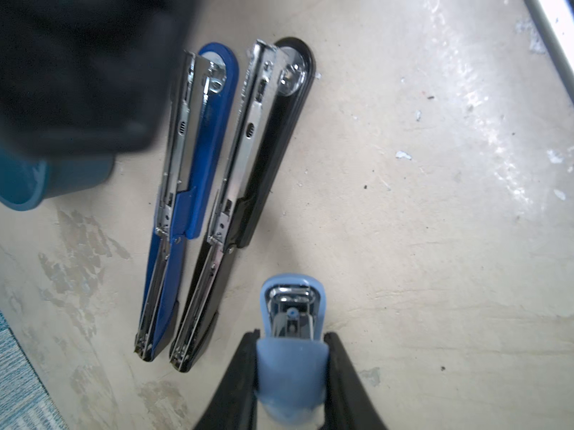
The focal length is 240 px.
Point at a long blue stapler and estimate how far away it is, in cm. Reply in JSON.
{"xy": [203, 91], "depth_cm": 16.9}
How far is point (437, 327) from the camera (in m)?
0.17
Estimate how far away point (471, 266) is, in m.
0.16
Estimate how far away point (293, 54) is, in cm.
16.3
